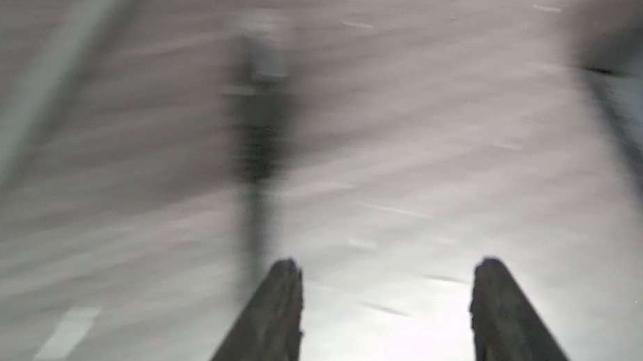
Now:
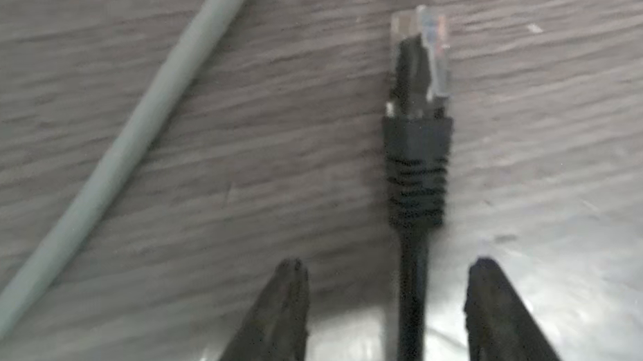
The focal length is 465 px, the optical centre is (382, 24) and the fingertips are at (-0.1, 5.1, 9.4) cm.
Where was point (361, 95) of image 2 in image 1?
[223, 82]
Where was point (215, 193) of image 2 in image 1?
[97, 167]
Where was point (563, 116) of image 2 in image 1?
[384, 92]
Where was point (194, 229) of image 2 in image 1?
[81, 198]
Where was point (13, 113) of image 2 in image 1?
out of view
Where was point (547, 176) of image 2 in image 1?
[375, 139]
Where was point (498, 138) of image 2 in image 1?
[334, 111]
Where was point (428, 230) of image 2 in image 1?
[279, 186]
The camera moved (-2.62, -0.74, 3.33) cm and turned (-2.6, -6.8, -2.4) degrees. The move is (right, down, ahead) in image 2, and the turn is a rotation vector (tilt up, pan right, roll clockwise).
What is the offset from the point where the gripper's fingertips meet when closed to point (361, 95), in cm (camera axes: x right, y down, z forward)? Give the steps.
Same point in image 1: (223, 82)
Lens distortion: small
Corrected for the turn = (223, 82) rotated by (2.6, 6.8, 2.4) degrees = (281, 54)
Disparity in x = 281 − 361 = -80 px
Pixels from centre = 281 − 382 = -101 px
Depth = (focal length × move right − pixels from centre × move ahead) ÷ disparity = (465 × (-2.62) − (-101) × 3.33) ÷ (-80) = (-1218.3 − (-336.33)) ÷ (-80) = -881.97 ÷ (-80) = 11.0 cm
Right of the camera = (x − centre x) × depth ÷ focal length = (361 − 382) × 11.0 ÷ 465 = -0.5 cm
Down from the camera = (y − centre y) × depth ÷ focal length = (95 − 24) × 11.0 ÷ 465 = 1.7 cm
Offset = (right, down, depth) − fingertips = (-0.5, 1.7, 11.0) − (-0.1, 5.1, 9.4) = (-0.4, -3.4, 1.6) cm
Between the fingers? no
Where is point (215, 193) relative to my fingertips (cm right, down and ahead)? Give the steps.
Same point in image 1: (97, 167)
Lens distortion: small
Corrected for the turn = (97, 167) rotated by (2.6, 6.8, 2.4) degrees = (166, 126)
Disparity in y = 126 − 193 = -67 px
Pixels from centre = 126 − 24 = 102 px
Depth = (focal length × move down − pixels from centre × move ahead) ÷ disparity = (465 × (-0.74) − 102 × 3.33) ÷ (-67) = (-344.1 − 339.66) ÷ (-67) = -683.76 ÷ (-67) = 10.2 cm
Right of the camera ≈ -3.7 cm
Down from the camera ≈ 3.5 cm
Offset = (right, down, depth) − fingertips = (-3.7, 3.5, 10.2) − (-0.1, 5.1, 9.4) = (-3.6, -1.6, 0.8) cm
Between the fingers? maybe
